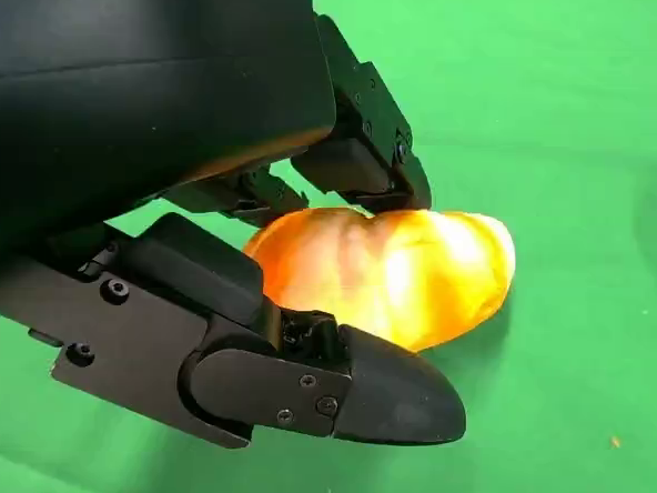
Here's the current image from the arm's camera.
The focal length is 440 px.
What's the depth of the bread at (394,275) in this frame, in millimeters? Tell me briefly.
The bread at (394,275) sits 132 millimeters from the camera.
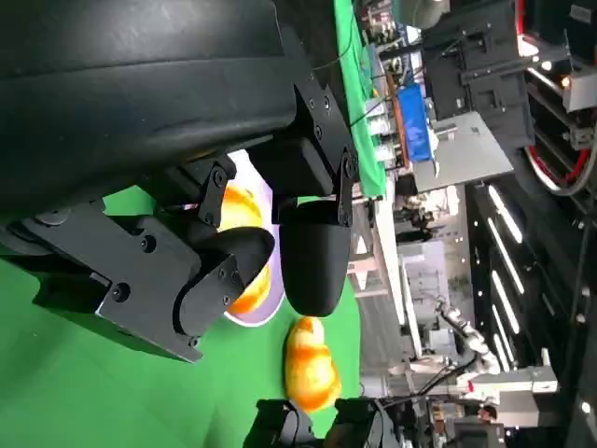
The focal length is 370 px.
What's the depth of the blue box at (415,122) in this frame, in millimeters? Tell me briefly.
The blue box at (415,122) sits 1156 millimeters from the camera.
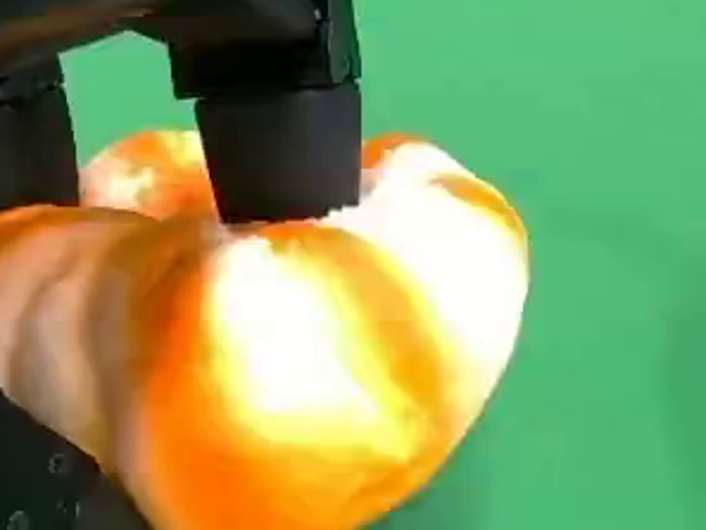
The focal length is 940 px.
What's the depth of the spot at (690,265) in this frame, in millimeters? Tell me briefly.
The spot at (690,265) sits 273 millimeters from the camera.
